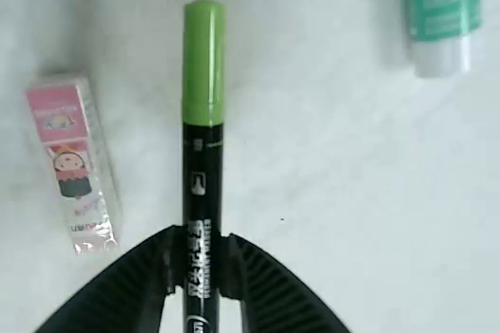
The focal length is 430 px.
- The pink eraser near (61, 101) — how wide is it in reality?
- Best guess: 18 millimeters.
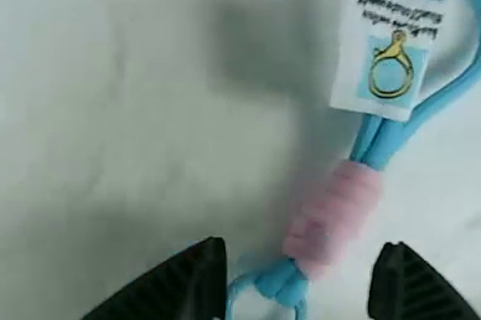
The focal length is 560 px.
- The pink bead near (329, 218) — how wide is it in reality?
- Best guess: 17 millimeters.
